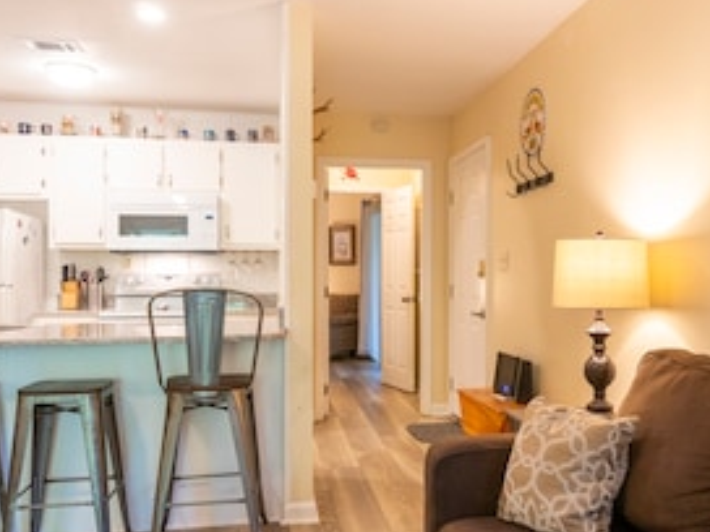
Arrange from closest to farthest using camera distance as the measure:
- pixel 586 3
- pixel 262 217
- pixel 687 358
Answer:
pixel 687 358, pixel 586 3, pixel 262 217

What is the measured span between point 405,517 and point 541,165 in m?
2.03

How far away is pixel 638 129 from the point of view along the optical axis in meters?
2.90

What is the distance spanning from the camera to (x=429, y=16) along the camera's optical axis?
3.65 metres

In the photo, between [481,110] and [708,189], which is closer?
[708,189]

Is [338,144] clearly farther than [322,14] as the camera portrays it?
Yes

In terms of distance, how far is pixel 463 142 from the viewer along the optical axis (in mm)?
5579

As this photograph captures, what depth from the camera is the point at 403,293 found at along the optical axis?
6639 millimetres

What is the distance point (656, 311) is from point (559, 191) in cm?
117

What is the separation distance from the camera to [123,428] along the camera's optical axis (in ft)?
11.2

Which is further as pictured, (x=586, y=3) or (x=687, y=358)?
(x=586, y=3)

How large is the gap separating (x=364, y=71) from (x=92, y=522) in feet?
9.76

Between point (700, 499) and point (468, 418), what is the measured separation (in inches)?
104

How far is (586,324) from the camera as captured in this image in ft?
11.1

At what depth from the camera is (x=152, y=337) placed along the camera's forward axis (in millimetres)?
3167

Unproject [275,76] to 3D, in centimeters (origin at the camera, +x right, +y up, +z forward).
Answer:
(-49, 125, 488)

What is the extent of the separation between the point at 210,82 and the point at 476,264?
2209 mm

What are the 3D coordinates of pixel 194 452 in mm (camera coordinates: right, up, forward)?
(-713, -862, 3445)

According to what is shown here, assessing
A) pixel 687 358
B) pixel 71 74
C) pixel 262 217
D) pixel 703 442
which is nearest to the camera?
pixel 703 442

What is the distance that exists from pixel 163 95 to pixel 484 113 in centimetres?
231

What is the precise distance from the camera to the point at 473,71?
4.62 m

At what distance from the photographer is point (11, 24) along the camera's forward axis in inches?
157

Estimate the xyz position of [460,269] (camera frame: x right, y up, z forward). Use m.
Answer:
(0.85, -0.03, 5.52)
